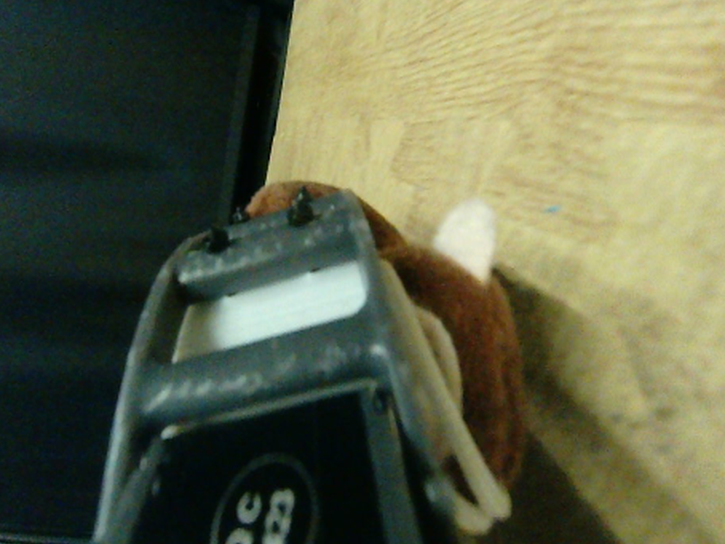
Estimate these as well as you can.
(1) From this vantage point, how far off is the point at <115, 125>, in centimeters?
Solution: 50.2 cm, roughly.
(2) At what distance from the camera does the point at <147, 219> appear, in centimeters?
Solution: Approximately 53.9 cm.
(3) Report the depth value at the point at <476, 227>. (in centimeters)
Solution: Somewhere near 11.6 cm.
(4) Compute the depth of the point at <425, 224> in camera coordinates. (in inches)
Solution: The depth is 5.5 in.
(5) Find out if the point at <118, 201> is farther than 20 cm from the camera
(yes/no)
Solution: yes
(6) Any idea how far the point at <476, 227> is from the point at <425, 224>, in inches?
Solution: Best guess: 1.0 in.
